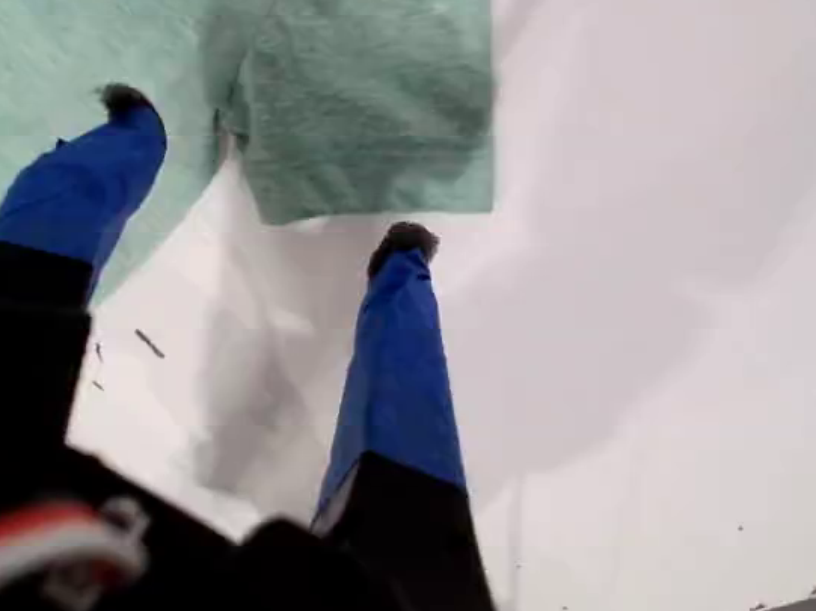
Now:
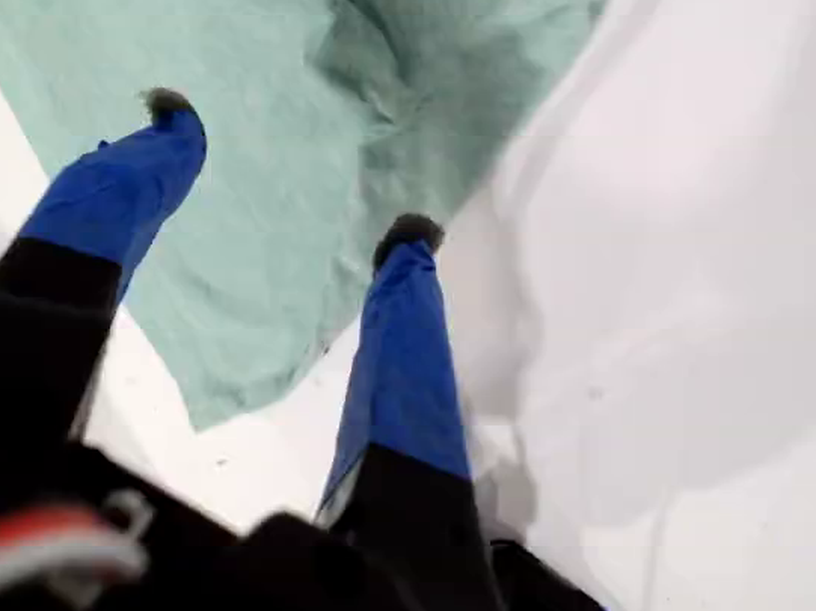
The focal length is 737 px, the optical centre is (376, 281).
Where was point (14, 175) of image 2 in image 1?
out of view
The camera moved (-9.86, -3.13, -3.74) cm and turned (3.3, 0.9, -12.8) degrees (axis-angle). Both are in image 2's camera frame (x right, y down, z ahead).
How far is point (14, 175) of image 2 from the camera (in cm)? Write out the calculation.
In image 1: out of view, so can't triangulate
Depth by eye ≈ 37.2 cm
